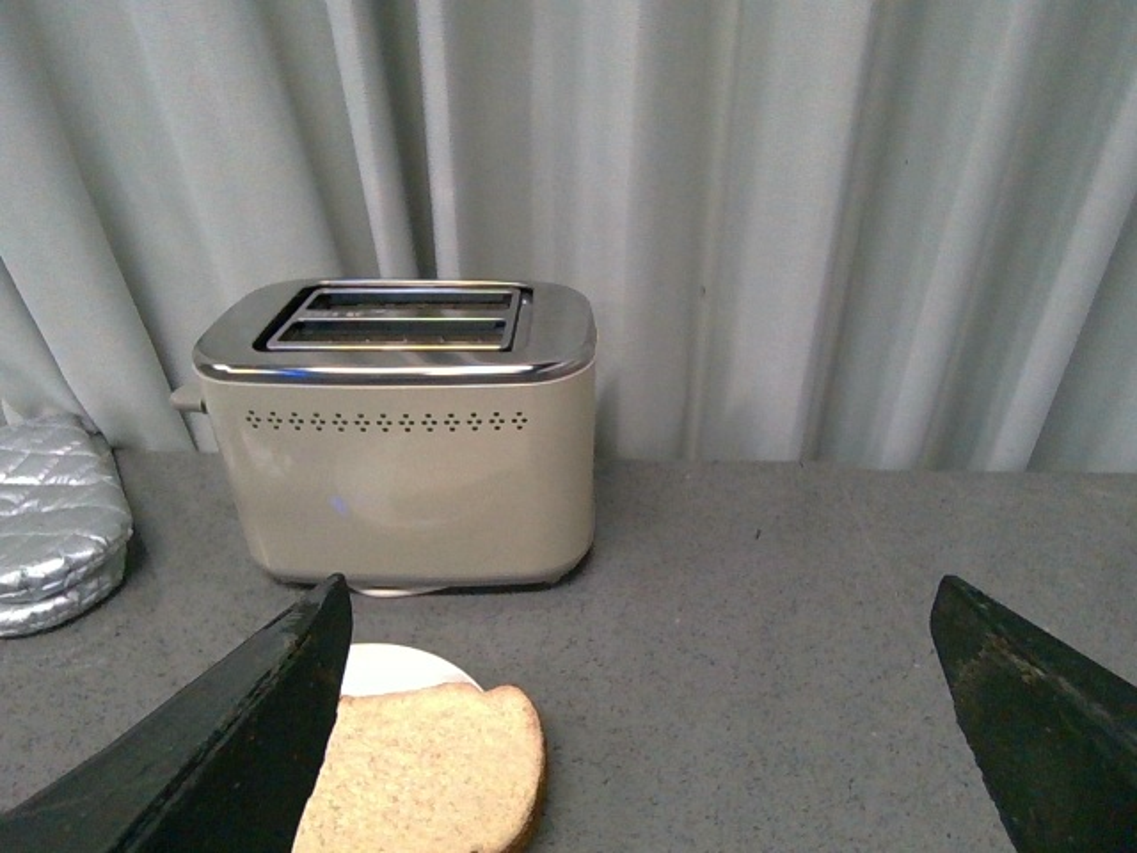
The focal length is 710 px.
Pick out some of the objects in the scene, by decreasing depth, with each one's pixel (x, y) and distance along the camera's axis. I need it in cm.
1. gray curtain: [853, 231]; 58.4 cm
2. silver quilted oven mitt: [66, 525]; 50.5 cm
3. white plate: [372, 669]; 43.6 cm
4. beige toaster: [379, 434]; 42.7 cm
5. bread slice: [457, 768]; 36.1 cm

